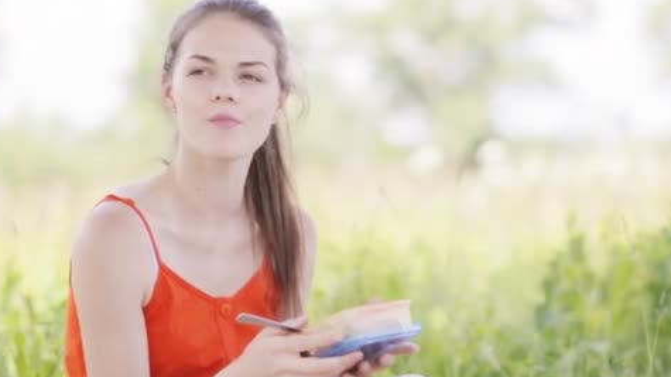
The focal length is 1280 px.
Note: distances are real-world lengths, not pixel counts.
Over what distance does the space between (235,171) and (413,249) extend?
2948 millimetres

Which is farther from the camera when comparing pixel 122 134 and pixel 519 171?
pixel 122 134

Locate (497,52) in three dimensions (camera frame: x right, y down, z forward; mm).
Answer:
(3167, -2644, 25005)

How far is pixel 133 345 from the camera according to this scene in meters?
1.98

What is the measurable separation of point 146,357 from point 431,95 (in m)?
22.8

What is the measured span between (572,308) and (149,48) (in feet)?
70.1

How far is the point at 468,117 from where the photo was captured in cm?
2343

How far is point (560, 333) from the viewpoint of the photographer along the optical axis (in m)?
3.47

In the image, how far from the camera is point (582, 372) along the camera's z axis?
10.5ft

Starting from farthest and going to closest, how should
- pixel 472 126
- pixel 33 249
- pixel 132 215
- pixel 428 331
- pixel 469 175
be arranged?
pixel 472 126 > pixel 469 175 > pixel 33 249 > pixel 428 331 > pixel 132 215

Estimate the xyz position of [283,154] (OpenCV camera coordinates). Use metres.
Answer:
(-0.10, -0.06, 2.38)

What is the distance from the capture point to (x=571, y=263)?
3.75 m

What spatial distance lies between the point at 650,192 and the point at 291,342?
4.46 meters

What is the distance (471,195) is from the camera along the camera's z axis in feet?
21.6

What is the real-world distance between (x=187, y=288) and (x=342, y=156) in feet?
65.0

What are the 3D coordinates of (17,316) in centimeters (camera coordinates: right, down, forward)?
(-79, 32, 321)

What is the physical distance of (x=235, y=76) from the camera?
83.5 inches

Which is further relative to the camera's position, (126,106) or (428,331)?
(126,106)

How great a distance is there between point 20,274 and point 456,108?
68.1 feet

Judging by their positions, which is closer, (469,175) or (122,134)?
(469,175)

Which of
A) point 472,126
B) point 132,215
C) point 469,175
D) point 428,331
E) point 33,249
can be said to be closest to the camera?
point 132,215

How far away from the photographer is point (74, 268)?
201 centimetres

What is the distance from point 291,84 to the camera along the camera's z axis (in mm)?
2274
